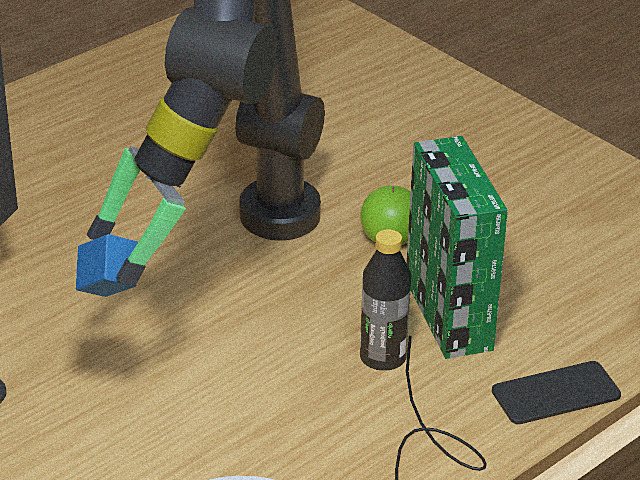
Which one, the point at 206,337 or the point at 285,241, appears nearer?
the point at 206,337

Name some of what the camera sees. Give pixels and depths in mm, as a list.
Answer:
- bottle (385, 305): 2041 mm
- box (455, 246): 2017 mm

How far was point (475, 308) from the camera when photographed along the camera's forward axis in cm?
208.3

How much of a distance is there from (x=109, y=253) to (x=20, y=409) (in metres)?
0.28

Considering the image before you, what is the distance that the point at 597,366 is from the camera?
2.10m

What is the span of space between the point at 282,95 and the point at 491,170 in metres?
0.40

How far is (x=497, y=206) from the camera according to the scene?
2.01m

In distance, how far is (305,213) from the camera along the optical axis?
2298 mm

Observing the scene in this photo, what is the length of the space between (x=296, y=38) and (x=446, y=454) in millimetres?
951

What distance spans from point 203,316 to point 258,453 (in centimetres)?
25.6

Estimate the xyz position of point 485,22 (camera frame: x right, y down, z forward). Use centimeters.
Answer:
(44.2, -58.1, 464.9)

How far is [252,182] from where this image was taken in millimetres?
2356

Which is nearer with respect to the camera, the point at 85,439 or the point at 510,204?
the point at 85,439

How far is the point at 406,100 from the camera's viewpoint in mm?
2590

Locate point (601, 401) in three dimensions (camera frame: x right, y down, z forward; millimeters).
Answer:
(332, 191, 2054)

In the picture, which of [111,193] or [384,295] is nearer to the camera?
[111,193]

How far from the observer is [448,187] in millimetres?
2038

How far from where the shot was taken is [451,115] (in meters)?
2.56
